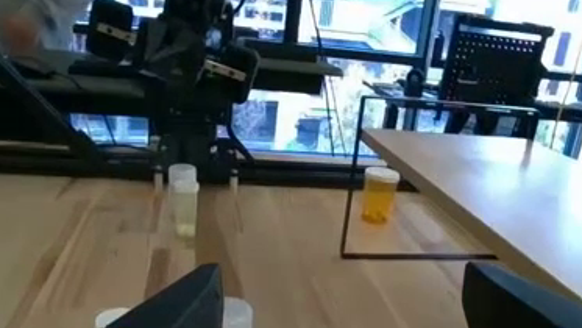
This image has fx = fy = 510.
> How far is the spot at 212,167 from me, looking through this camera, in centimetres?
About 73.3 centimetres
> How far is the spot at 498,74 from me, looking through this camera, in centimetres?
About 236.6 centimetres
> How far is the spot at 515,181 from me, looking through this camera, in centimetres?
About 38.0 centimetres
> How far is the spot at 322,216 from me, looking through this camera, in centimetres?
About 66.8 centimetres
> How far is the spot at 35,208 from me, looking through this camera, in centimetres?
About 59.4 centimetres
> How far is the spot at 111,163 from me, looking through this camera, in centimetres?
About 71.4 centimetres
